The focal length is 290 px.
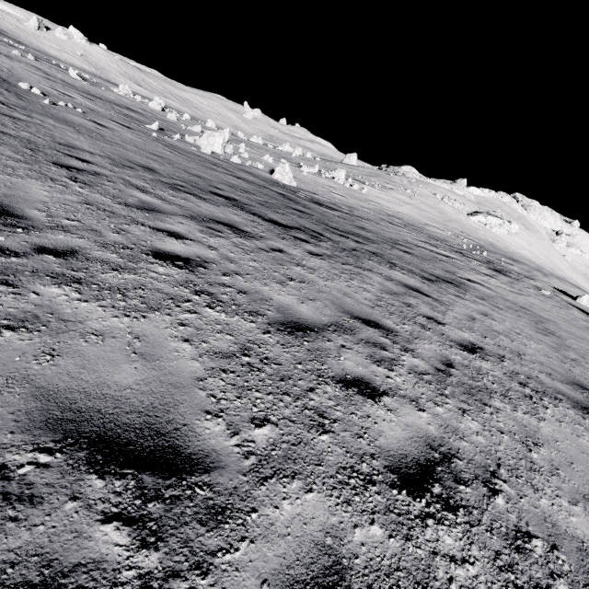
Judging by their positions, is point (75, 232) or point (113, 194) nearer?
point (75, 232)

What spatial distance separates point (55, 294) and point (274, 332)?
231cm

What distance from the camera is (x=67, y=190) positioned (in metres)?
5.19

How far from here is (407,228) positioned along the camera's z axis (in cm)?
2333

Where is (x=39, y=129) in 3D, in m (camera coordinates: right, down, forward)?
(-7.03, -4.54, 8.10)

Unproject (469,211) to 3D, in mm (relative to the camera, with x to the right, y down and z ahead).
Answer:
(32965, -15661, 55375)

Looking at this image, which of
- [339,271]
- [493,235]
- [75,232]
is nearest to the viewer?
[75,232]

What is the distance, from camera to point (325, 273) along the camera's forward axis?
6.64 metres

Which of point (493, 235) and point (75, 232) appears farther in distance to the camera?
point (493, 235)

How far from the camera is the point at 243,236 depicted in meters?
6.70

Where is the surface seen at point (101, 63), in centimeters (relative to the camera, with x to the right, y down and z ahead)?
(-4239, -5089, 6475)

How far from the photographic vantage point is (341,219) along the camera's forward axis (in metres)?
15.7

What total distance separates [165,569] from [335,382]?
7.20 feet

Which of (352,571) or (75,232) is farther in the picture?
(75,232)

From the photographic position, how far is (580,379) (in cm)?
709

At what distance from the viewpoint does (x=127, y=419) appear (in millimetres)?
2076

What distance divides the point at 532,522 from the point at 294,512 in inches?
91.7

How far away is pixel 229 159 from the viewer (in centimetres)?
2020

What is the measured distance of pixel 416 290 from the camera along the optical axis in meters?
8.56

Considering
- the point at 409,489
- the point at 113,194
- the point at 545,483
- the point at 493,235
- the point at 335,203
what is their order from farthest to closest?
1. the point at 493,235
2. the point at 335,203
3. the point at 113,194
4. the point at 545,483
5. the point at 409,489

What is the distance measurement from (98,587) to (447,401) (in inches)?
152

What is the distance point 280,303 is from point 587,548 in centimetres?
402

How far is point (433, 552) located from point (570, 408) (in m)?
5.10
